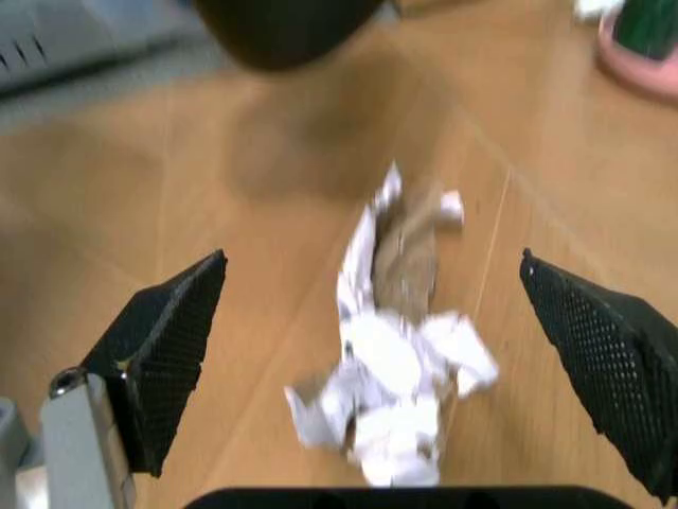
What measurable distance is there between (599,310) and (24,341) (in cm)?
45.2

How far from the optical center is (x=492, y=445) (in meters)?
0.25

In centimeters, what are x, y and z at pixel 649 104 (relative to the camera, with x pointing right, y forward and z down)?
(42.2, 45.1, -15.2)

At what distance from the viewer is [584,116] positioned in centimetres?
45.5

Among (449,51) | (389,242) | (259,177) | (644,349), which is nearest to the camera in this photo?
(644,349)

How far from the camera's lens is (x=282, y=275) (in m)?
0.35

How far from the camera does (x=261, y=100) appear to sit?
56.4 centimetres

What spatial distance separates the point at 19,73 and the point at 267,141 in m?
0.47

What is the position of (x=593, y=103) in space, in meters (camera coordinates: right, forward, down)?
(0.360, 0.468, -0.158)

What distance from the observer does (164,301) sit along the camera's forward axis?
8.9 cm

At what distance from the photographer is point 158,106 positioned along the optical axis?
57.8 centimetres

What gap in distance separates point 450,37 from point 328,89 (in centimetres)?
24.7

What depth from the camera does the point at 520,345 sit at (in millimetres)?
292

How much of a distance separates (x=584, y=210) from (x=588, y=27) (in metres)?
0.38

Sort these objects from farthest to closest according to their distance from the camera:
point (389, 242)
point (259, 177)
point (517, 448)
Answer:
point (259, 177)
point (389, 242)
point (517, 448)

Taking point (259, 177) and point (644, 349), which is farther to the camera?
point (259, 177)

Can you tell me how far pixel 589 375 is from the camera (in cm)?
8.8

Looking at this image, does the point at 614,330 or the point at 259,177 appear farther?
the point at 259,177

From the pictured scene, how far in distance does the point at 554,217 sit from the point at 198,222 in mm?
401

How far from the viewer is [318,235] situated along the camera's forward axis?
1.239 feet

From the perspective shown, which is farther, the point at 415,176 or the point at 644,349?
the point at 415,176

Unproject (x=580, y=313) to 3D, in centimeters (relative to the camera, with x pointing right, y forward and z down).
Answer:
(6.6, 9.0, 1.1)

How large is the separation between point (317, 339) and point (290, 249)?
9.1 centimetres
